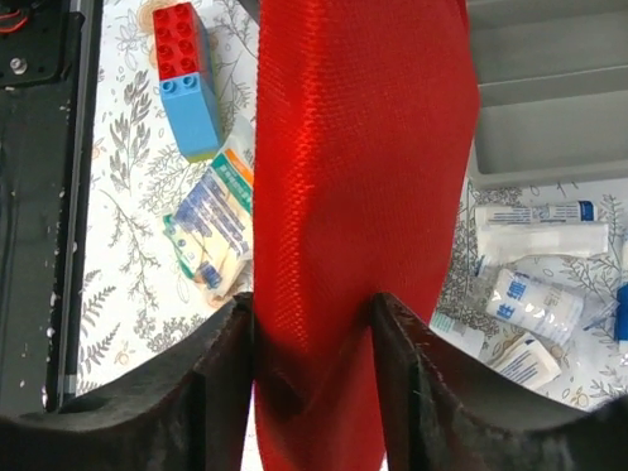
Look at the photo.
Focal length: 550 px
Input: The spot at (292, 460) and the spot at (29, 307): which one is nearer to the camera?
Output: The spot at (292, 460)
Input: What's the camera's distance to the spot at (312, 465)?
Output: Roughly 138 millimeters
Input: how much behind the spot at (190, 409) is the spot at (487, 195)
Output: Roughly 316 millimeters
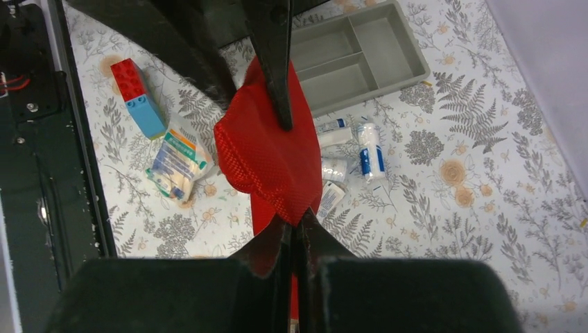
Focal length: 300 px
Input: The spot at (276, 117) and the spot at (73, 92): which one is nearer to the camera?
Output: The spot at (276, 117)
Input: What's the camera's distance to the spot at (500, 46)?
Output: Roughly 511 millimeters
Input: how much behind the spot at (261, 76) is the spot at (145, 76)
Output: Roughly 324 millimeters
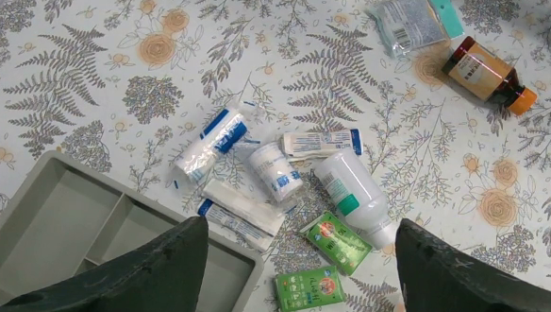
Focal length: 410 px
Input: The spot at (413, 65) and the spot at (300, 286): which one is nearer to the camera?
Output: The spot at (300, 286)
Input: What's the camera's distance to the spot at (45, 304)?
Output: Roughly 71 millimeters
Input: how much behind the spot at (315, 303) is the spot at (550, 93)
Output: Roughly 82 millimeters
